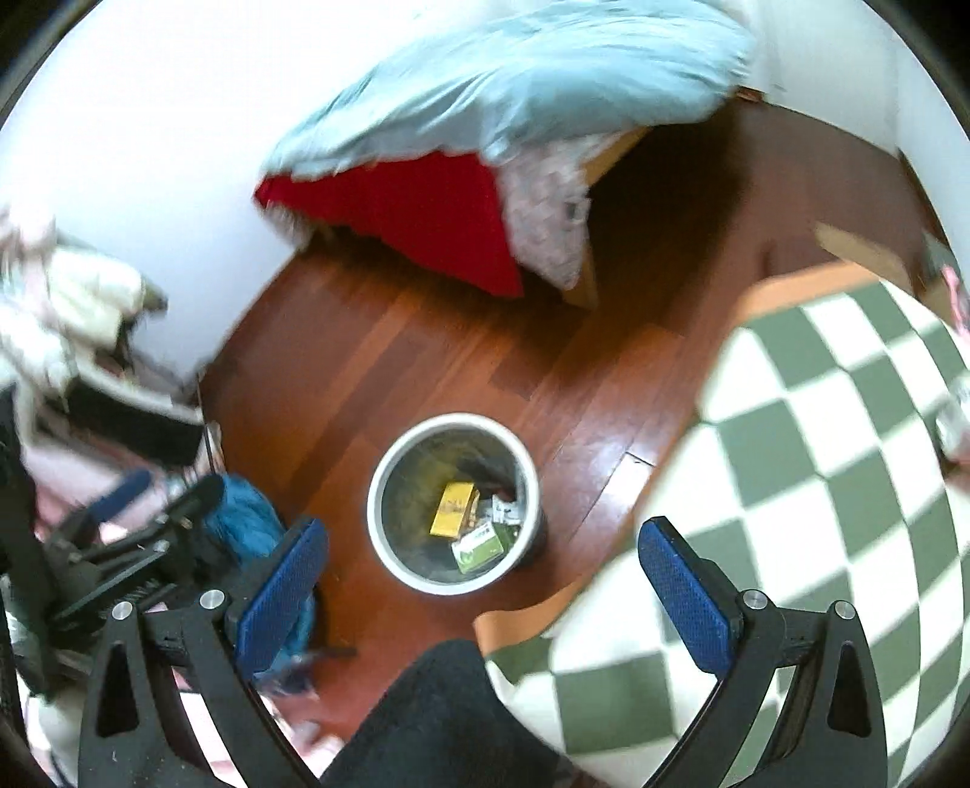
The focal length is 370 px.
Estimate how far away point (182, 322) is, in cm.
129.2
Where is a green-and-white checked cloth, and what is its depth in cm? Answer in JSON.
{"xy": [769, 469], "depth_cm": 22.1}
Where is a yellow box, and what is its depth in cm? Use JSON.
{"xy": [459, 502], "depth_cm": 62.8}
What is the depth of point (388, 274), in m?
1.272
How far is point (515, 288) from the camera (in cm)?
83.3
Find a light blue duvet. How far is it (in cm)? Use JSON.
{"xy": [493, 99], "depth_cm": 38.9}
